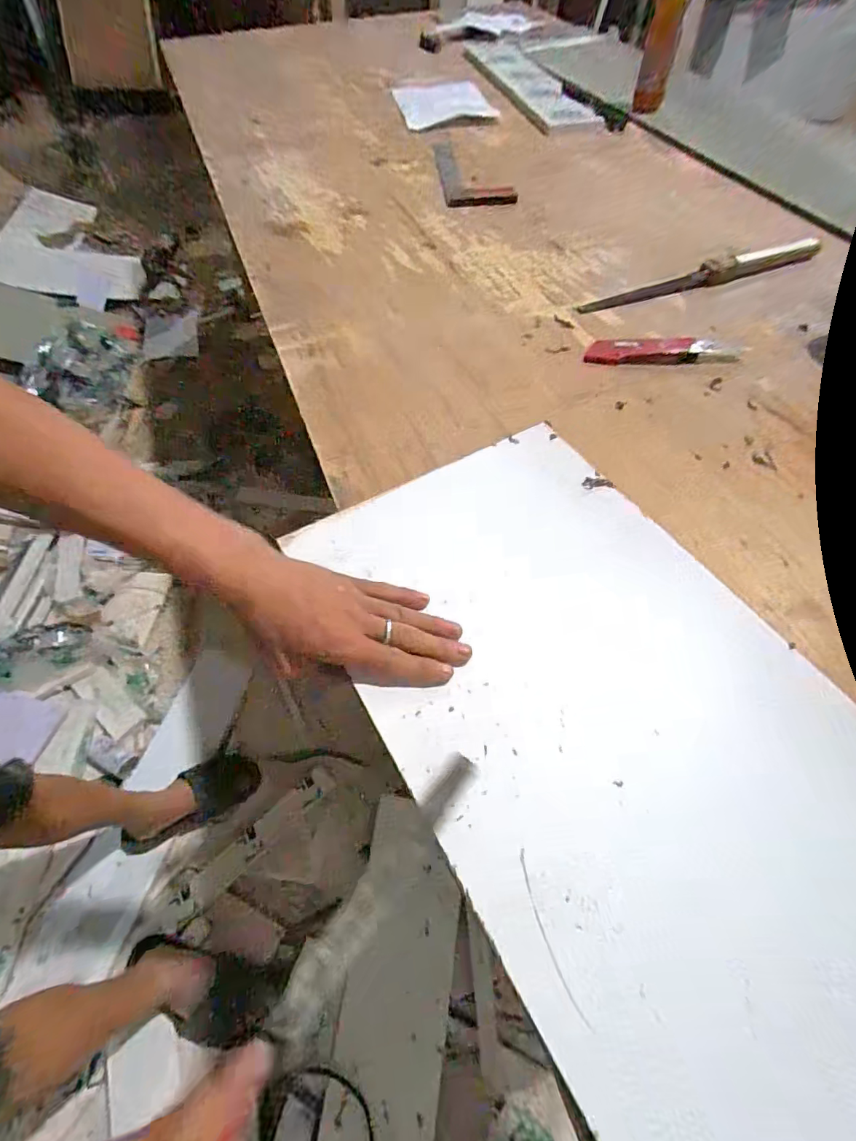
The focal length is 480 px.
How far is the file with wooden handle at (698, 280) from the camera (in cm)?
69.0
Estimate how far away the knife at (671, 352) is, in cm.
60.3
